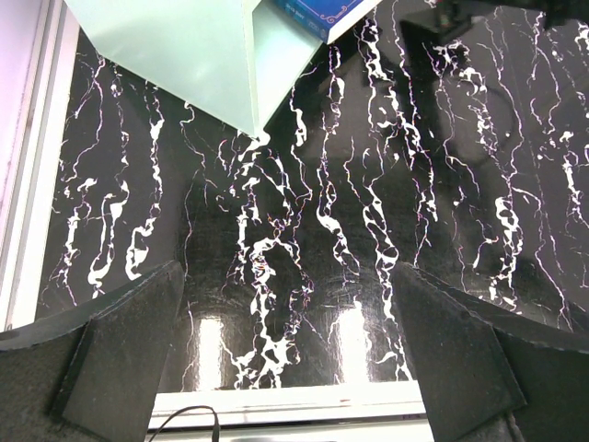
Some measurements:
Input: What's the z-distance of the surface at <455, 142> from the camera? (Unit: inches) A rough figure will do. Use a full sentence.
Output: The surface at <455, 142> lies at roughly 18 in from the camera.
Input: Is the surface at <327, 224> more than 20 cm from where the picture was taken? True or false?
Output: true
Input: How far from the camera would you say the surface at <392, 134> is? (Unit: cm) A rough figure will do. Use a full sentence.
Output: The surface at <392, 134> appears at a camera distance of 45 cm.
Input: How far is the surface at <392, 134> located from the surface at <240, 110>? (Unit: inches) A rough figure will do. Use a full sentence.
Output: Between the surface at <392, 134> and the surface at <240, 110>, the distance is 8 in.
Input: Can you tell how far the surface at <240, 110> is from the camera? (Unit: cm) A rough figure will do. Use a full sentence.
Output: The distance from the camera to the surface at <240, 110> is 40 cm.
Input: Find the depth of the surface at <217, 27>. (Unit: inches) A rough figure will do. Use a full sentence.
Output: In this image, the depth of the surface at <217, 27> is roughly 12 in.
